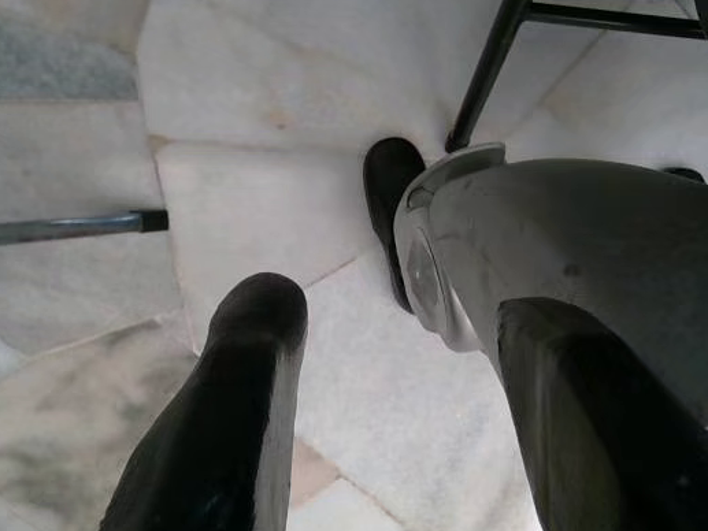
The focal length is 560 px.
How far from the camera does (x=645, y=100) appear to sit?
23.03 inches

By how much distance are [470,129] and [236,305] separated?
0.499 metres

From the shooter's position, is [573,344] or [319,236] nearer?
[573,344]

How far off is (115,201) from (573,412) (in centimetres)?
60.8

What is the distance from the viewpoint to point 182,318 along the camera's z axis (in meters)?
0.625

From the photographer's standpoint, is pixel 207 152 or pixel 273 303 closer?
pixel 273 303

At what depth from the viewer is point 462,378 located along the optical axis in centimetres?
63.5

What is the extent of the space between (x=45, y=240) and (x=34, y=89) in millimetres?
179

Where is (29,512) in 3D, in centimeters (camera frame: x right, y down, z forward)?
(-39.2, 29.9, 67.2)

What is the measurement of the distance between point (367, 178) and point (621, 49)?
29.1cm

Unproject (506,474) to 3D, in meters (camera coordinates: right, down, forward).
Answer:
(0.182, 0.249, 0.657)

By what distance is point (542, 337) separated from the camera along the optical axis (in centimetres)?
8.1

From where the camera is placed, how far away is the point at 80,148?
0.591m

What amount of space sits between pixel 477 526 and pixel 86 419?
0.483m

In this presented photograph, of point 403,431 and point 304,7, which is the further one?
point 403,431

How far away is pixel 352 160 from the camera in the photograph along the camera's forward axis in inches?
23.45

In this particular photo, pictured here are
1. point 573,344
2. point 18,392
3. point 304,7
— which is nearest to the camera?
point 573,344

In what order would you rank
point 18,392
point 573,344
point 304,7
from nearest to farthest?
1. point 573,344
2. point 304,7
3. point 18,392

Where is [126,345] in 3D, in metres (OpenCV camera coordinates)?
(-0.255, 0.090, 0.630)

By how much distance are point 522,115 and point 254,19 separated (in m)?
0.292

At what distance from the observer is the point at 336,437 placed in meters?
0.650

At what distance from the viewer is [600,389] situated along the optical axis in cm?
6.8

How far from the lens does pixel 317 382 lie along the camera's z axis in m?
0.639
